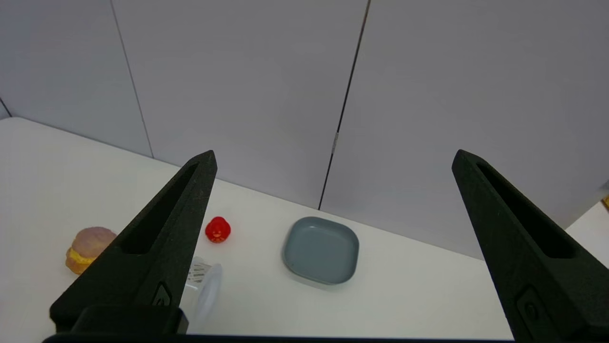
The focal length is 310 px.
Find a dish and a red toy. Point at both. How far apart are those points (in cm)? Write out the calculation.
Dish: at (321, 250), depth: about 60.1 cm
Red toy: at (218, 229), depth: about 57.2 cm
Offset in the image plane: about 19.8 cm
Depth offset = 60.1 - 57.2 = 2.9 cm
Total distance = sqrt(offset in the image plane^2 + depth offset^2) = sqrt(19.8^2 + 2.9^2) = 20.0 cm
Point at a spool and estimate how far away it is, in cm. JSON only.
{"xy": [204, 288], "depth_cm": 43.2}
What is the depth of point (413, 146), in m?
0.513
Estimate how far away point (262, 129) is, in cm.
58.5
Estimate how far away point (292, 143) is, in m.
0.584
